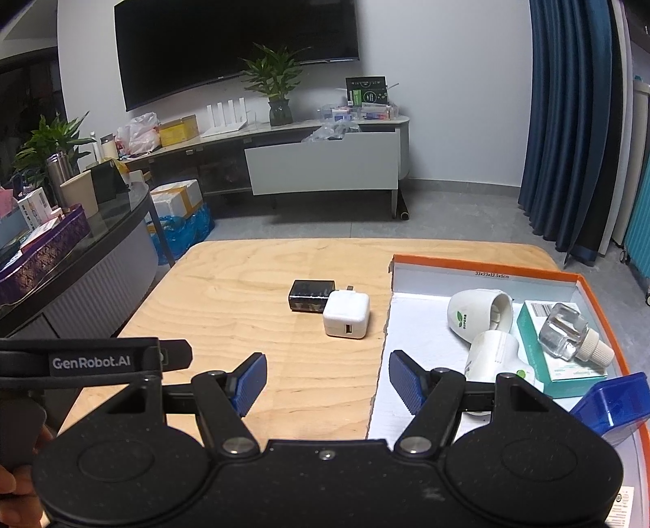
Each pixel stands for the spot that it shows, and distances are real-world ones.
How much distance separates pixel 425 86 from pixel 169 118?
4.725 ft

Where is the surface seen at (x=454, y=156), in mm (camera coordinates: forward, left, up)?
(1435, -690, 696)

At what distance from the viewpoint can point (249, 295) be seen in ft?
1.179

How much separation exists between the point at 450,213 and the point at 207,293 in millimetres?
1289

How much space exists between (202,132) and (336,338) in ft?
5.365

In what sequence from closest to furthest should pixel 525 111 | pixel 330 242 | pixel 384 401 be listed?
pixel 384 401 → pixel 330 242 → pixel 525 111

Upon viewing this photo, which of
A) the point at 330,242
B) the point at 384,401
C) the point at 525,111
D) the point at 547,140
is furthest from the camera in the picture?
the point at 525,111

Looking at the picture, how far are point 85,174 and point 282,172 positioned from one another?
30.36 inches

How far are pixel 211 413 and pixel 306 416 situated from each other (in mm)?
173

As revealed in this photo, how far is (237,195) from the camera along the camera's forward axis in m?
1.681

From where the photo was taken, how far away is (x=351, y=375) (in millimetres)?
254

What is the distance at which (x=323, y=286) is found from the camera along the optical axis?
0.325 meters

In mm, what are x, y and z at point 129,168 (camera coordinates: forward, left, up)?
(1253, 1030, 610)

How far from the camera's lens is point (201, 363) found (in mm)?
277

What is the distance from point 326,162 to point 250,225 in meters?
0.515

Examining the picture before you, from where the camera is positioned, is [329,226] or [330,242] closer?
[330,242]

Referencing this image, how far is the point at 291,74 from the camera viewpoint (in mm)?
1098

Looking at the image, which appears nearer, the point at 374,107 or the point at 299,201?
the point at 374,107

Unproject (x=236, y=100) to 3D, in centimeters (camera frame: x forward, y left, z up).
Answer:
(132.4, 47.1, 96.6)

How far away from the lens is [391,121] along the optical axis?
1.089 metres

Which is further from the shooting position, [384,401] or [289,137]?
[289,137]

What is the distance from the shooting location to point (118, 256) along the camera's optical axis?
0.540m

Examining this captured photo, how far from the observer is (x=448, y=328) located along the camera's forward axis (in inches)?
11.07
